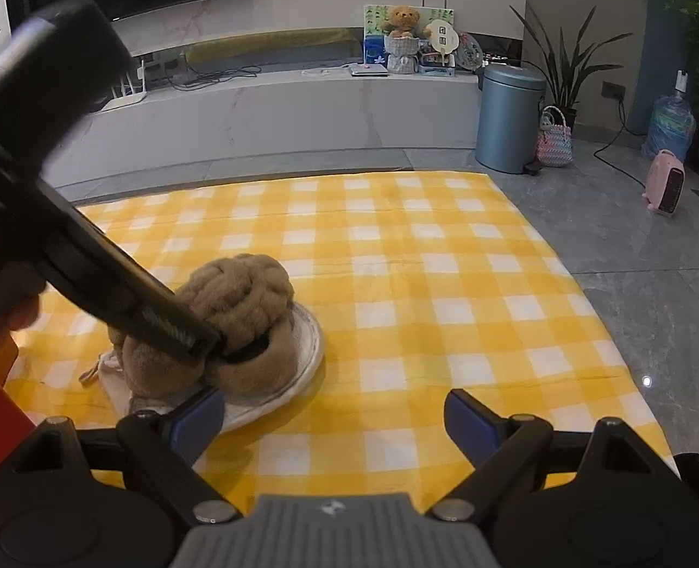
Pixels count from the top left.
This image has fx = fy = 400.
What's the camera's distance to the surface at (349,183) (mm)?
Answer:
Its depth is about 458 millimeters.
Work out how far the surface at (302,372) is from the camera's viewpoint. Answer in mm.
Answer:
Estimated at 231 millimeters.
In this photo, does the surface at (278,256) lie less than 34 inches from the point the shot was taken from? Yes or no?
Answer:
Yes
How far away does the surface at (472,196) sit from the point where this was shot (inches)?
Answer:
The camera is 17.1 inches from the surface at (472,196).
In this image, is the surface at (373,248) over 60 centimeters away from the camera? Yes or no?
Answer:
No
